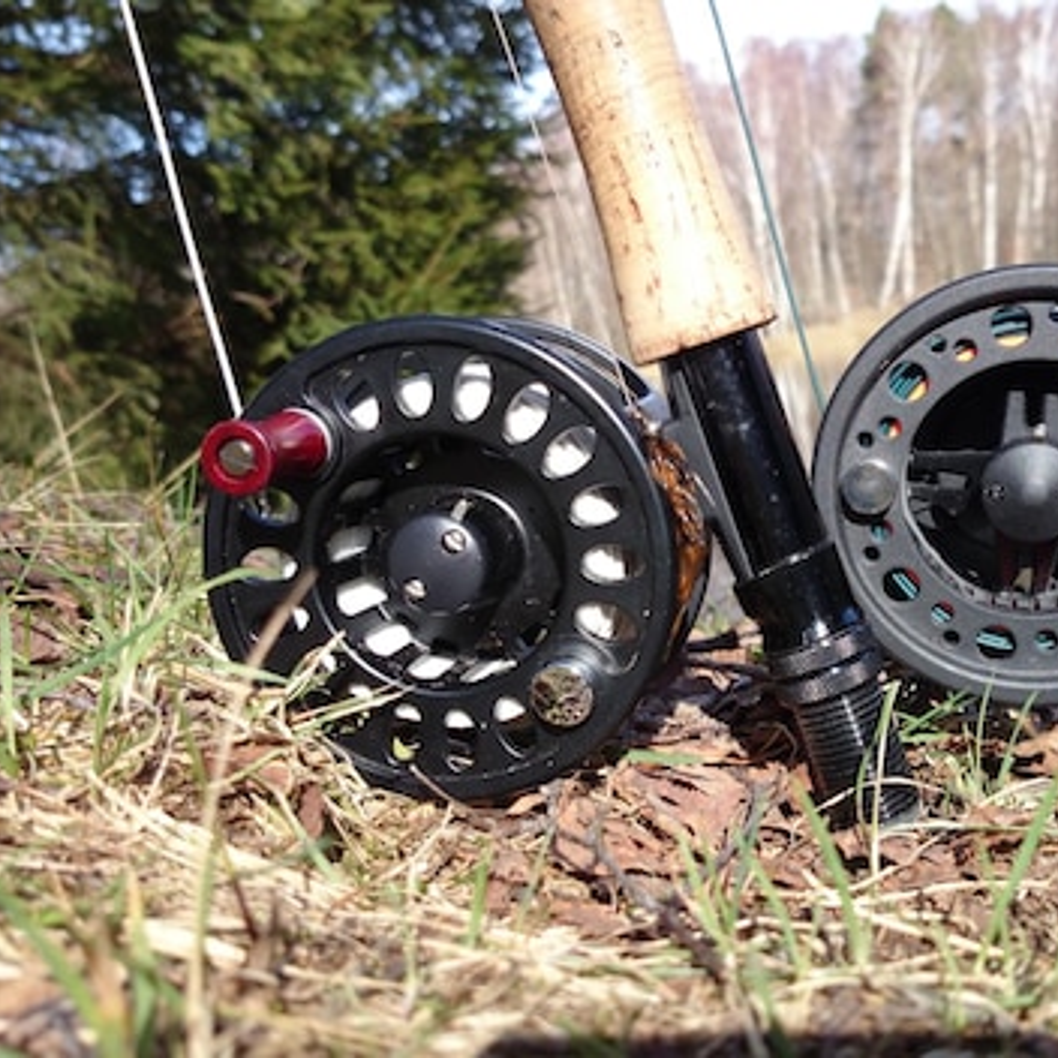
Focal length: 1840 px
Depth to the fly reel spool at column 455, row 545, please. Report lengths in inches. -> 13.4
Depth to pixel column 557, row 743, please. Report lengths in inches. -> 13.2
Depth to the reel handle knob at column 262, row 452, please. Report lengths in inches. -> 12.9
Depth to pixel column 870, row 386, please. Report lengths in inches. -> 14.2
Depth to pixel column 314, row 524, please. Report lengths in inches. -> 13.7
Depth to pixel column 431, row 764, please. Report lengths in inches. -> 13.5
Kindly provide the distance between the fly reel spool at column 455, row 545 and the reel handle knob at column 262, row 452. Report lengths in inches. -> 1.5
